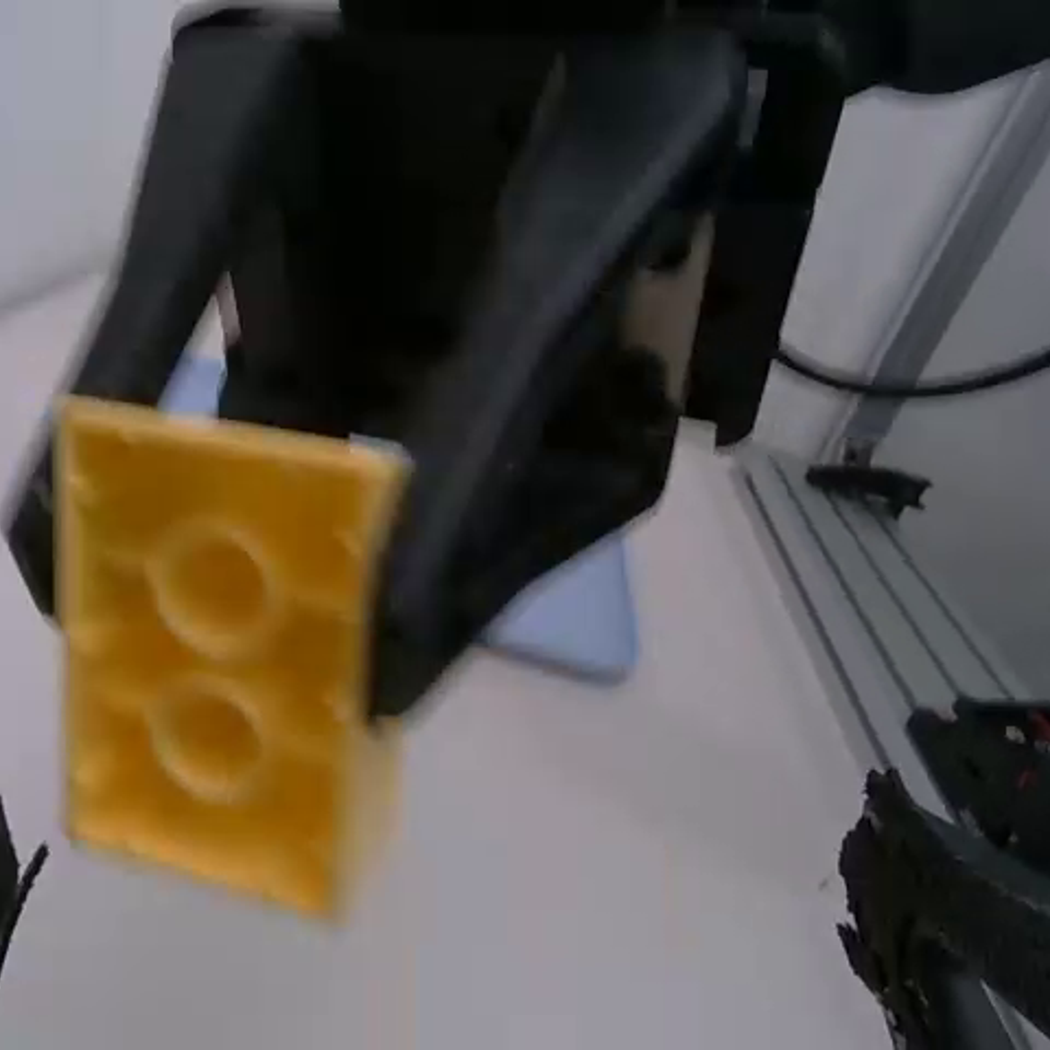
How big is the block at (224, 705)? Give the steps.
Physical size ≈ 4.3 cm
Edge pixels: (219, 884), (233, 422)
Apparent size = sqrt((233 - 219)^2 + (884 - 422)^2) = 462 px
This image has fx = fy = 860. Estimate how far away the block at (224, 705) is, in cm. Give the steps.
Depth = focal length * physical size / apparent size = 860 * 4.3 / 462 = 8.0 cm
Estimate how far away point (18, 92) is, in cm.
65.4
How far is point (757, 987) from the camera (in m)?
0.345
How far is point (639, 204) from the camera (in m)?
0.089
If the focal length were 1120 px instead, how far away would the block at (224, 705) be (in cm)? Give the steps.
Depth = focal length * physical size / apparent size = 1120 * 4.3 / 462 = 10.4 cm
